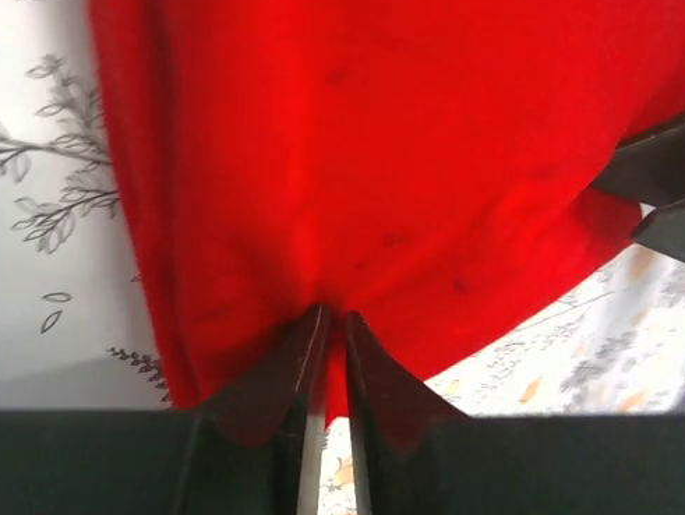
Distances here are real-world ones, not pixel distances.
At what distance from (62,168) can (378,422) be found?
7.1cm

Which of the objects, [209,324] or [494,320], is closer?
[209,324]

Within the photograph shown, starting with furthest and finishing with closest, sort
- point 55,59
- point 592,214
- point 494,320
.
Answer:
1. point 592,214
2. point 494,320
3. point 55,59

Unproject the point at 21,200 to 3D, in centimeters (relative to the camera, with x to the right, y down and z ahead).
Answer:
(-5.6, -1.0, 9.5)

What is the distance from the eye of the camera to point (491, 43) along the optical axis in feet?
0.409

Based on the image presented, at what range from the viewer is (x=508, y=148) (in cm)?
14.6

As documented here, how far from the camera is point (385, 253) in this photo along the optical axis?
13.9 centimetres

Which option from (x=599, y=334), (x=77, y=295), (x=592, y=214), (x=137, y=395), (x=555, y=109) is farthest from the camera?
(x=599, y=334)

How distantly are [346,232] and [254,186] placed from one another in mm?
33

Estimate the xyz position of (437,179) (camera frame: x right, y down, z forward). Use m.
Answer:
(0.024, -0.019, 0.136)

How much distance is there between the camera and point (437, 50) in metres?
0.117

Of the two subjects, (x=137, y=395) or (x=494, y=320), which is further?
(x=494, y=320)

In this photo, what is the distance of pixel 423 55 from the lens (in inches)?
4.52

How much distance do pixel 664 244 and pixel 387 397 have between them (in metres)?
0.152

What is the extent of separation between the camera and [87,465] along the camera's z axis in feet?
0.105

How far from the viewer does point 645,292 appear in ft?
1.216

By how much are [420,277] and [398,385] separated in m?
0.066

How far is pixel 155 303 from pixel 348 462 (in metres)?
0.126

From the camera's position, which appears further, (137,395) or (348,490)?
(348,490)

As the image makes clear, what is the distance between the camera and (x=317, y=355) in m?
0.117

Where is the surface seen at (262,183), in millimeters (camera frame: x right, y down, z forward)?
(-15, -14, 102)

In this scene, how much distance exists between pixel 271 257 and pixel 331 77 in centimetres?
3.8

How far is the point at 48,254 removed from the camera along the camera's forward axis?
0.334 feet
